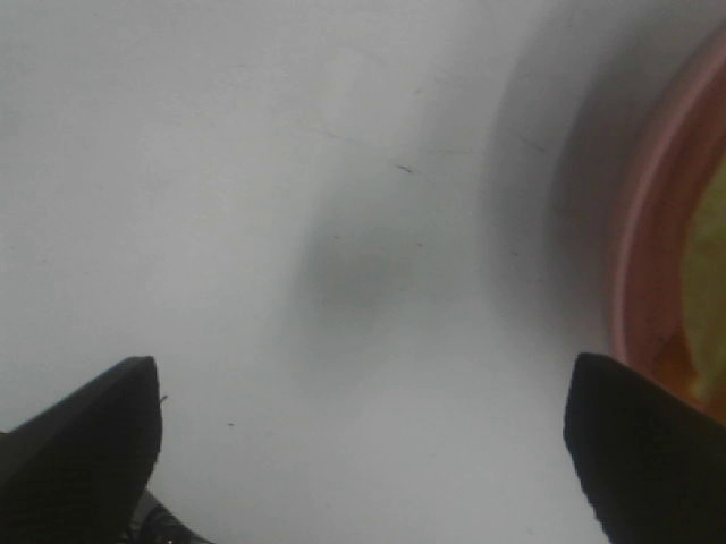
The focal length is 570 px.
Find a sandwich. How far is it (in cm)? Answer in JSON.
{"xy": [706, 265], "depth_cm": 17.6}
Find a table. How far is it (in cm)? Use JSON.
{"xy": [226, 170], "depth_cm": 19.5}
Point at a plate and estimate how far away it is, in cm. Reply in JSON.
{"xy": [635, 261], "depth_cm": 18.5}
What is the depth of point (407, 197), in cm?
19.5
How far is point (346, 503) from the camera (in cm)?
22.0
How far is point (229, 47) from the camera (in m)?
0.187
